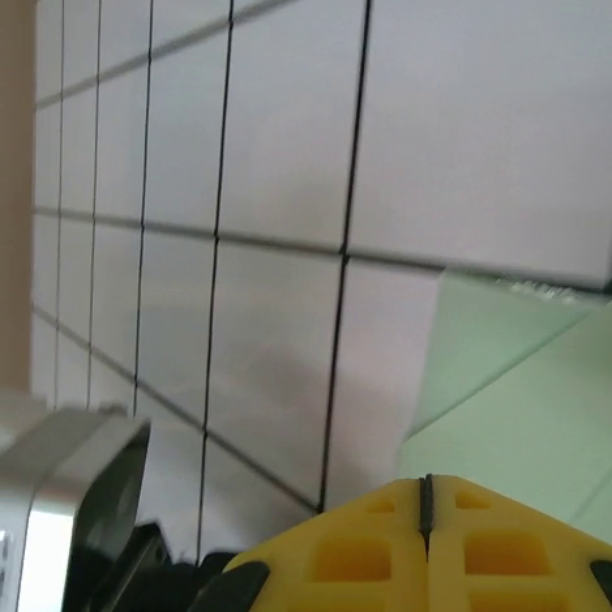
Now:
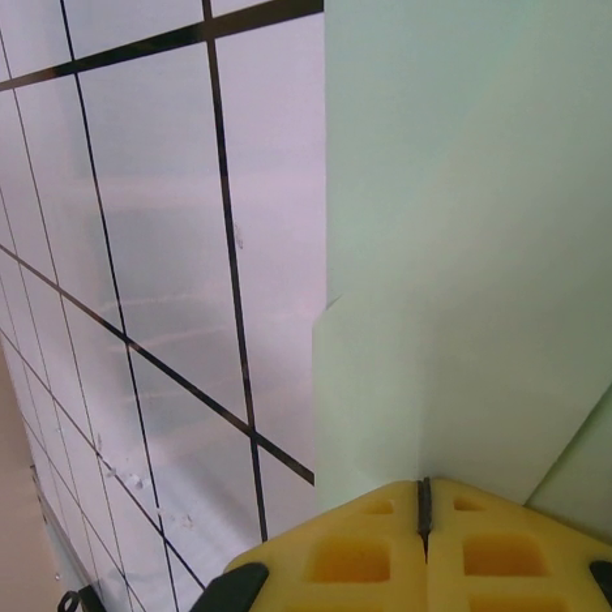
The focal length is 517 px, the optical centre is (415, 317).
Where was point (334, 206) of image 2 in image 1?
[417, 373]
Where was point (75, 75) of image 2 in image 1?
[214, 240]
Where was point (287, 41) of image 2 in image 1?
[400, 278]
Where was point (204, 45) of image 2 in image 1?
[338, 260]
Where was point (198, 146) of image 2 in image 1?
[319, 315]
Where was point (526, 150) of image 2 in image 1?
[532, 370]
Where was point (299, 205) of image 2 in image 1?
[392, 367]
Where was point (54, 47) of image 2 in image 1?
[199, 218]
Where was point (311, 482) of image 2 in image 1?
hidden
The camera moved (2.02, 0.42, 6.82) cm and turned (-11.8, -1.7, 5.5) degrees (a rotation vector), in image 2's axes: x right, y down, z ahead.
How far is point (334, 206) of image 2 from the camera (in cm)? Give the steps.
In image 1: (417, 373)
Lens distortion: small
Corrected for the turn = (417, 373) rotated by (11.8, 1.7, -5.5) degrees = (433, 265)
Parallax in x = 433 - 334 = 99 px
Pixels from centre = 433 - 415 = 18 px
Depth = (focal length * move right - pixels from centre * move ahead) / parallax = (517 * 2.02 - 18 * 6.82) / 99 = (1044.34 - 122.76) / 99 = 921.58 / 99 = 9.3 cm
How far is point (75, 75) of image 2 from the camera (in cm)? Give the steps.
In image 1: (214, 240)
Lens distortion: small
Corrected for the turn = (214, 240) rotated by (11.8, 1.7, -5.5) degrees = (210, 148)
Parallax in x = 210 - 75 = 135 px
Pixels from centre = 210 - 415 = -205 px
Depth = (focal length * move right - pixels from centre * move ahead) / parallax = (517 * 2.02 - (-205) * 6.82) / 135 = (1044.34 - (-1398.1)) / 135 = 2442.44 / 135 = 18.1 cm
